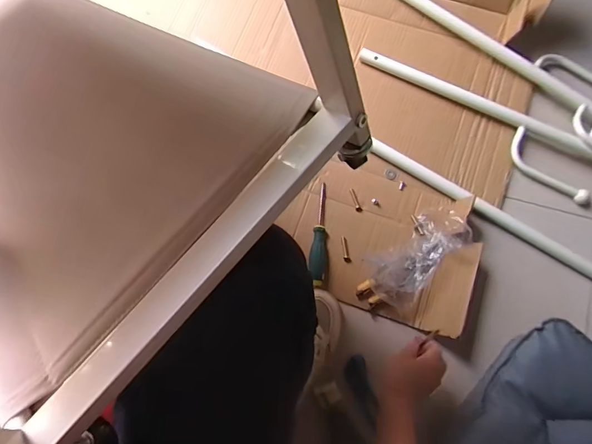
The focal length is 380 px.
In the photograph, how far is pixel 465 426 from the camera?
65.8 cm

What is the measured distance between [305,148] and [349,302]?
50.6cm

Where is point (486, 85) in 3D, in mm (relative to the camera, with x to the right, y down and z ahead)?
(403, -289, 813)

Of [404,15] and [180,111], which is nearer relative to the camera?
[180,111]

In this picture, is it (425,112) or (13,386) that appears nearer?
(13,386)

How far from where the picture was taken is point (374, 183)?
781 millimetres

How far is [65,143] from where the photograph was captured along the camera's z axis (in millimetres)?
428

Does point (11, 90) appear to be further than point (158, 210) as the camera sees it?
Yes

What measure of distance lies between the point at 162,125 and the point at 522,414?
23.36 inches

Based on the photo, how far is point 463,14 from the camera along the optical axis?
2.742 feet

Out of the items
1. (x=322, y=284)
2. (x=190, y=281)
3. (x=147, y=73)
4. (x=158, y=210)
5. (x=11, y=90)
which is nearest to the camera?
(x=190, y=281)

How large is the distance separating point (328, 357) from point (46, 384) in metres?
0.483

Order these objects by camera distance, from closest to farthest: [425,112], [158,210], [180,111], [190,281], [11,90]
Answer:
[190,281]
[158,210]
[180,111]
[11,90]
[425,112]

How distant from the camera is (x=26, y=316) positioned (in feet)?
1.014

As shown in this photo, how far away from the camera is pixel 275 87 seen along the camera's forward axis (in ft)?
1.124

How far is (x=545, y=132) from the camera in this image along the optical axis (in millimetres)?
765

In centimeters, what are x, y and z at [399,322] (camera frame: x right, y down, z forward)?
(19.9, 19.4, 73.5)

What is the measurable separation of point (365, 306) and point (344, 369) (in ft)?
0.395

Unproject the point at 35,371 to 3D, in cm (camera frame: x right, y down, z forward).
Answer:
(-18.8, 10.8, 27.7)

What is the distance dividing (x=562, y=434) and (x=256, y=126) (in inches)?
23.83

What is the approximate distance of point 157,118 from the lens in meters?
0.383

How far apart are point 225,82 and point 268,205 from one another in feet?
0.536

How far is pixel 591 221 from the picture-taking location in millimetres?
773
